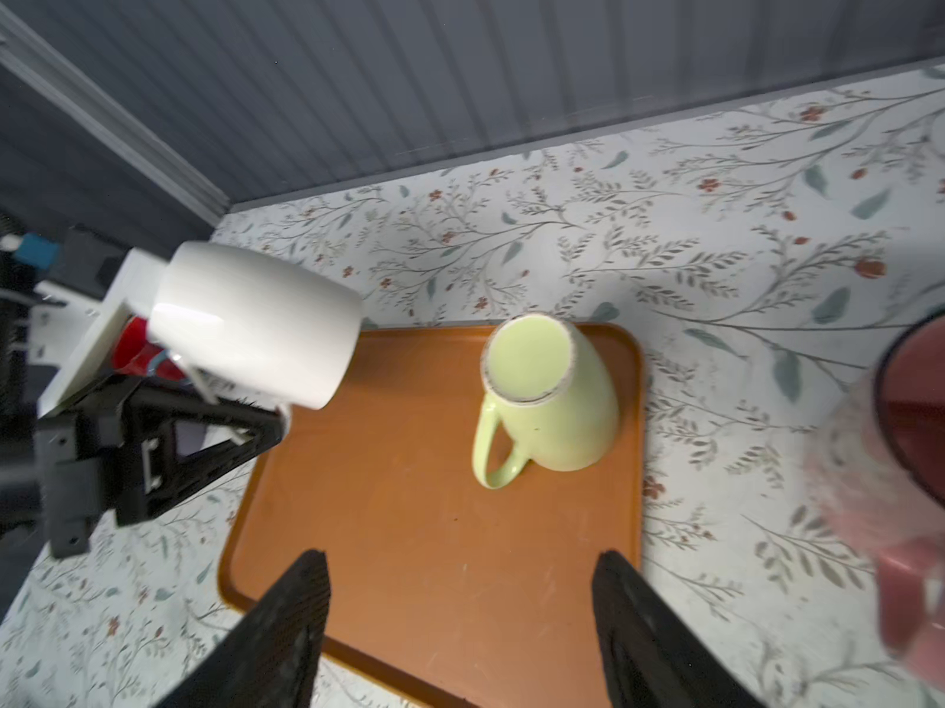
Was the camera aimed too far left to have the pink mug near 893,488 centred?
yes
Which way, left or right in the camera's view, would the yellow-green mug near 550,394 move if kicked on the side turned away from the pink mug near 893,488?
right
